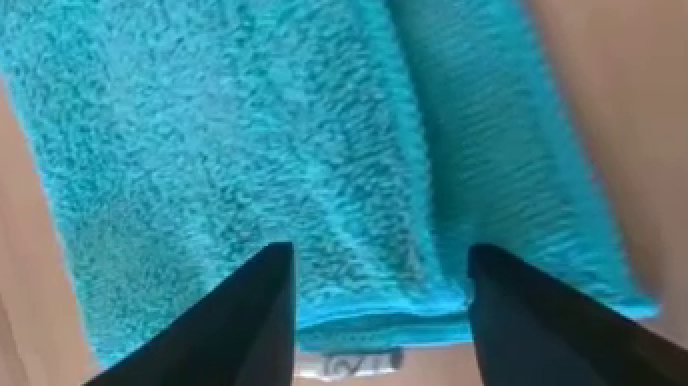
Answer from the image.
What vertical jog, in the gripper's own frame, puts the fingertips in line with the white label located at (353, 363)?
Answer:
1.1 in down
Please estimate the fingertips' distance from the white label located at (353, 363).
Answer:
1.3 in
